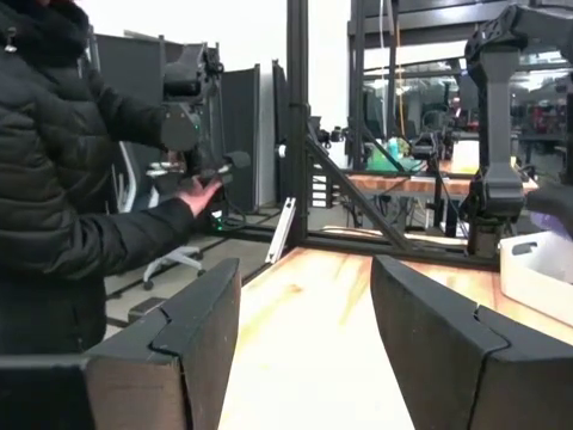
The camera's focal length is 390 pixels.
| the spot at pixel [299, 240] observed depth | 854 mm. |
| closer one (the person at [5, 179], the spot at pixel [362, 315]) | The person at [5, 179]. |
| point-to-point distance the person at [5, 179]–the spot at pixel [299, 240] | 555 mm. |
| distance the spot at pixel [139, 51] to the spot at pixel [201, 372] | 3605 mm. |
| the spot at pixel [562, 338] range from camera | 475 mm. |
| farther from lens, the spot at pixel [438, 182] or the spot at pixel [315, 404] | The spot at pixel [438, 182]. |
